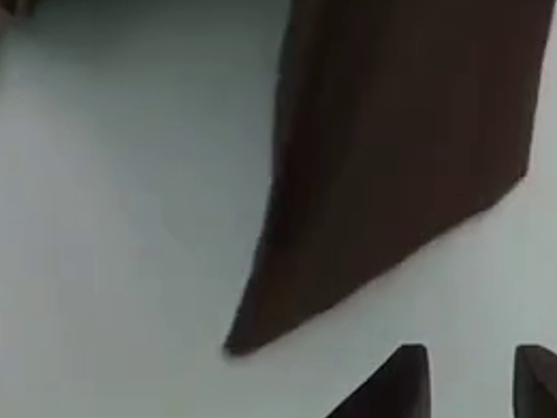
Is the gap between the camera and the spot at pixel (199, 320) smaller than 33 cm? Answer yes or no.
yes
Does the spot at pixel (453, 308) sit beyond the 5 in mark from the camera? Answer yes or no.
yes
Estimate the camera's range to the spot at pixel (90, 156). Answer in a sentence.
The spot at pixel (90, 156) lies at roughly 18.7 cm from the camera.
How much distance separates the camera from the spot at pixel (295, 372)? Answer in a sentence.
The spot at pixel (295, 372) is at a depth of 18.0 cm.
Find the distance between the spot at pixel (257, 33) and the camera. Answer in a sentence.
The distance from the camera to the spot at pixel (257, 33) is 20.1 cm.
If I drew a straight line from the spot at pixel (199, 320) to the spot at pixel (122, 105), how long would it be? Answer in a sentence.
The distance separating the spot at pixel (199, 320) and the spot at pixel (122, 105) is roughly 5.9 cm.
